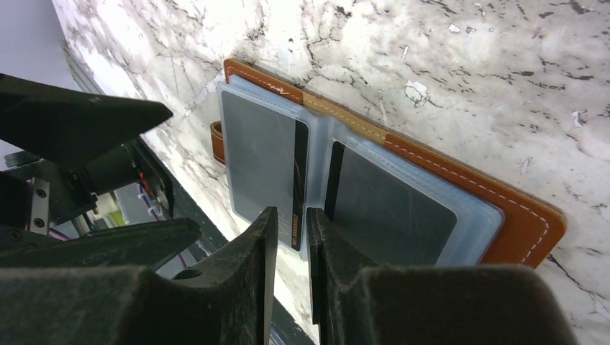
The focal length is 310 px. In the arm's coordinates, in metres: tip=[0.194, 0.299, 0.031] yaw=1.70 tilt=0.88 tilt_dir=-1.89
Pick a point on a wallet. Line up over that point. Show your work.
Wallet: pixel (420, 210)
Where the gripper would land: (304, 206)
Error right in the picture: about 0.056 m
Error up in the picture: about 0.028 m
Picture right, in the arm's axes = (cos(yaw), sin(yaw)) = (cos(1.70), sin(1.70)) = (-0.129, 0.992)
Picture up, in the arm's axes = (-sin(yaw), cos(yaw)) = (-0.992, -0.129)
Move = error right * picture right + error up * picture up = 0.056 * (-0.129, 0.992) + 0.028 * (-0.992, -0.129) = (-0.035, 0.052) m
Goal = tip + move = (0.194, 0.299) + (-0.035, 0.052) = (0.159, 0.351) m
Length of the move = sqrt((-0.035)^2 + 0.052^2) = 0.063 m
Lined up to begin with (within 0.02 m)? 0.063 >= 0.02, so no
